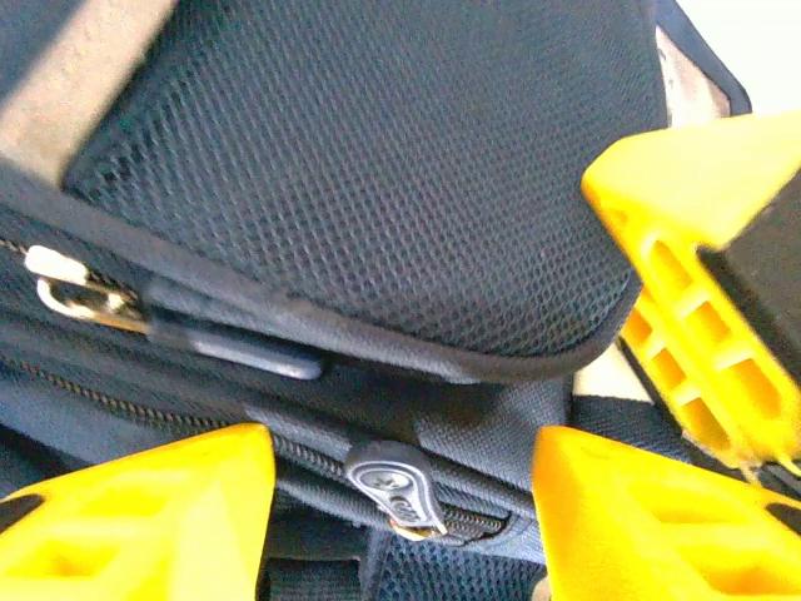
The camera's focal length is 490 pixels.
In the wrist camera frame, the gripper points at the zipper located at 466,526 by going down.
The sideways correction needed to align the end effector with the zipper located at 466,526 is 14 mm to the right.
